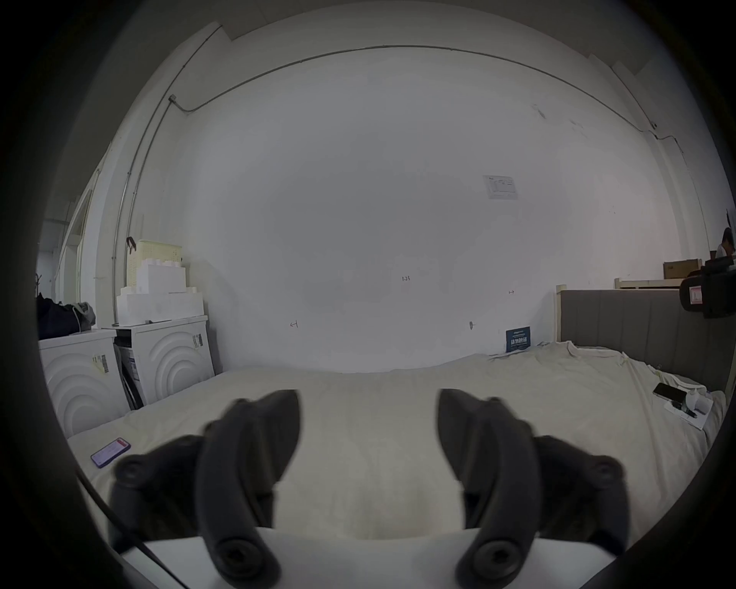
From the viewpoint, point (225, 156) is farther than point (533, 150) by approximately 8 in.
Judging by eye, point (287, 364) is 47 in from the camera.
Judging by eye, point (477, 219) is 43 in from the camera.
Point (304, 320) sits 46 in from the camera.
The camera's distance to point (293, 320) comes out to 47 in.
